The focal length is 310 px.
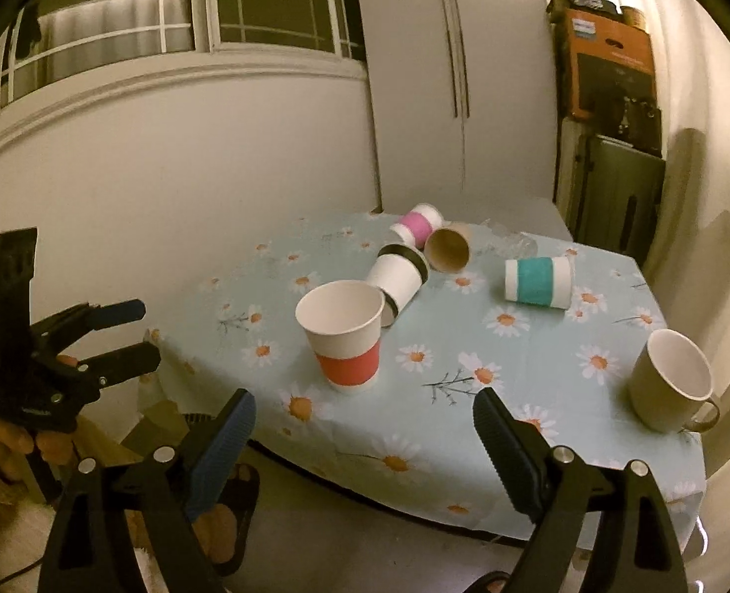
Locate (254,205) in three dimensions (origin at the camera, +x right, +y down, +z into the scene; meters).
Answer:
(-0.380, -0.319, 0.979)

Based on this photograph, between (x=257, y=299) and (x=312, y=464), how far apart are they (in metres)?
0.25

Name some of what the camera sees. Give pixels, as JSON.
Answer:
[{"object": "barred window", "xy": [167, 23]}]

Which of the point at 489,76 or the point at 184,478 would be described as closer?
the point at 184,478

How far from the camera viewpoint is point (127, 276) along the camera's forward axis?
0.60 m

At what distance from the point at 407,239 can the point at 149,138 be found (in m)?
0.70

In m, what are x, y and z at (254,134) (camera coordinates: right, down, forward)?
(-0.373, -0.560, 0.892)

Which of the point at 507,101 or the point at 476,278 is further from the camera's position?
the point at 507,101

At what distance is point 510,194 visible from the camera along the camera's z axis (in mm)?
910

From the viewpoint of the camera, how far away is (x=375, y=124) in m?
1.54

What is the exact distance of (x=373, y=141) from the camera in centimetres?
163.9

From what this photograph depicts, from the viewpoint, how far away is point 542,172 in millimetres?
1283

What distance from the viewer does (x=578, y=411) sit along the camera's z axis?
224 millimetres

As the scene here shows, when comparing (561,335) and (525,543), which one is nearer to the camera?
(561,335)

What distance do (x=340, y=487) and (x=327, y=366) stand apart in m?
0.46

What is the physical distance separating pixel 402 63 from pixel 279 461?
71.20 inches

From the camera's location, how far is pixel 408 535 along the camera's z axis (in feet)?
1.50

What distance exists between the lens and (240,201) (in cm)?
91.2
